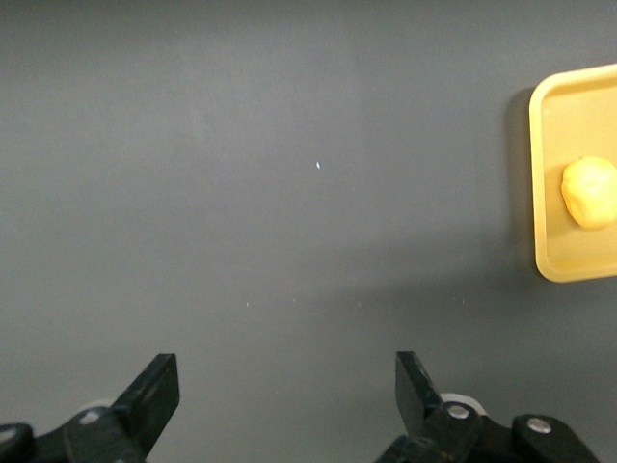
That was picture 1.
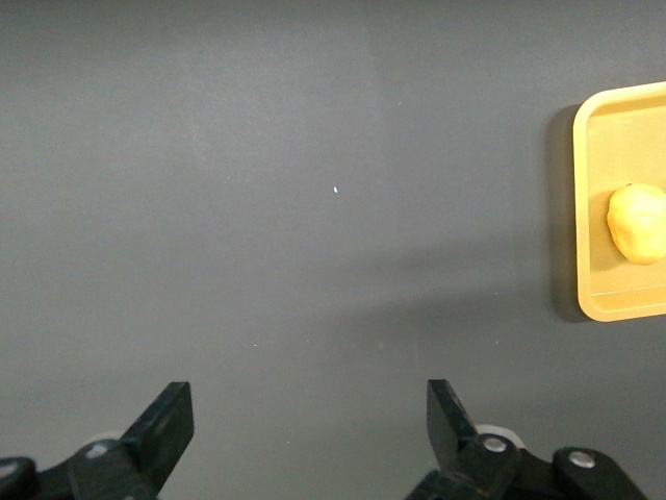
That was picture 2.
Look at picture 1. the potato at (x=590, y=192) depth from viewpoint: 44.4 cm
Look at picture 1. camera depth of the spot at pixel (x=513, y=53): 47.3 cm
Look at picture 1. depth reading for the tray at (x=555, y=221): 50.5 cm
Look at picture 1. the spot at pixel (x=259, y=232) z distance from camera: 52.4 cm
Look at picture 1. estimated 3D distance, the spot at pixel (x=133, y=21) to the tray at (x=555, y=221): 61.8 cm
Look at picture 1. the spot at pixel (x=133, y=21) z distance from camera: 47.7 cm
